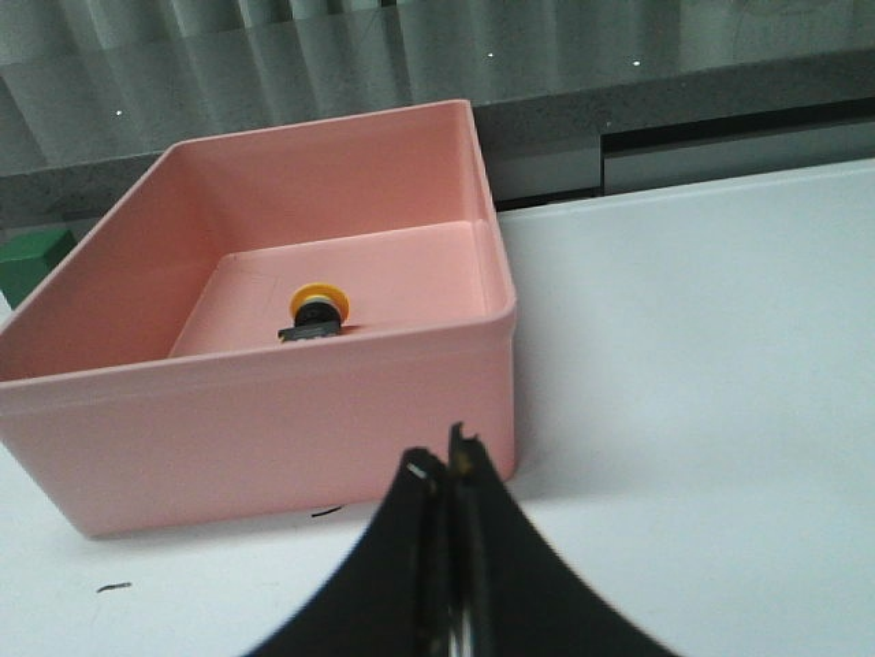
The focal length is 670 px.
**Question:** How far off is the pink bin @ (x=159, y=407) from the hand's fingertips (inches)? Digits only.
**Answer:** 8.1

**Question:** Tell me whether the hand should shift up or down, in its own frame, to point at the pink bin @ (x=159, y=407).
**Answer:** down

